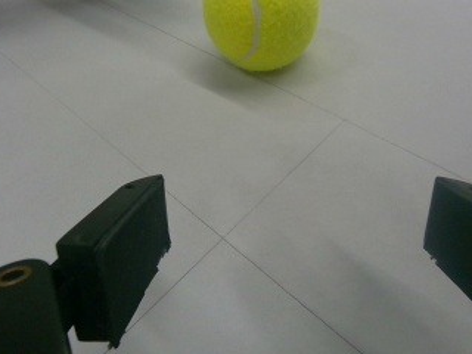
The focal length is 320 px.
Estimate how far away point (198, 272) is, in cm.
12.6
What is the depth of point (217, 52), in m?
0.220
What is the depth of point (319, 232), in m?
0.134
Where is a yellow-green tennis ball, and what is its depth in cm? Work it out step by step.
Location: (261, 30)
Endpoints: (210, 35), (311, 35)
Size in pixels = 311 - 210 = 101 px
Real size ≈ 5.6 cm
Distance = focal length × real size / size in pixels = 320 × 5.6 / 101 = 17.7 cm
